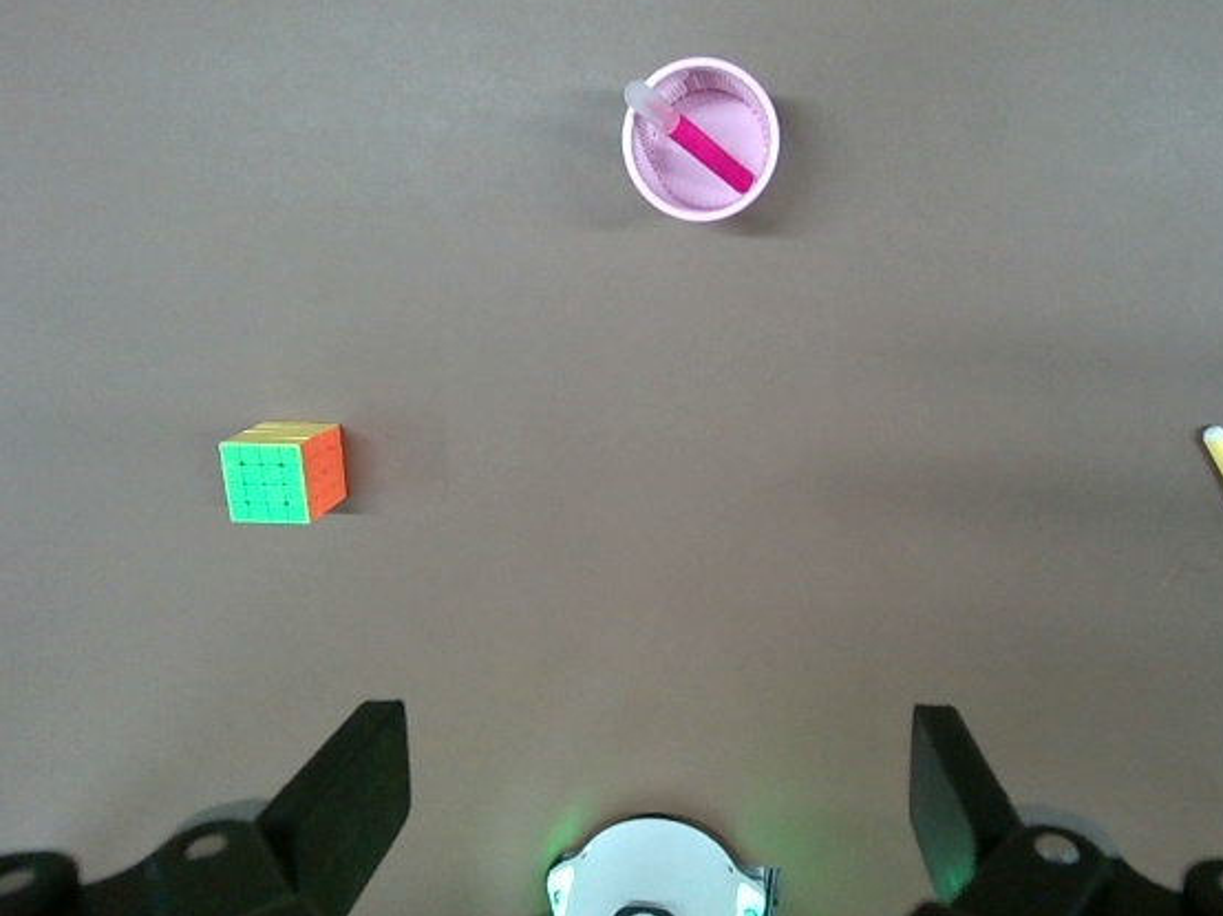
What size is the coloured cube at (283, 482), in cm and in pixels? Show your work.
True span ≈ 7.3 cm
Edges: (283, 422), (283, 522)
Apparent span = 522 − 422 = 100 px
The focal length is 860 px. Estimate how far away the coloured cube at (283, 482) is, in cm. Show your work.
Distance from the camera = focal length × true span ÷ apparent span = 860 × 7.3 ÷ 100 = 62.8 cm
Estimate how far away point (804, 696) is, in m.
0.688
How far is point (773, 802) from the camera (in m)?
0.716
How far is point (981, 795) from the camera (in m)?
0.118
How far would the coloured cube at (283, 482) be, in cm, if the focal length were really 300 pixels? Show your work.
Distance from the camera = focal length × true span ÷ apparent span = 300 × 7.3 ÷ 100 = 21.9 cm
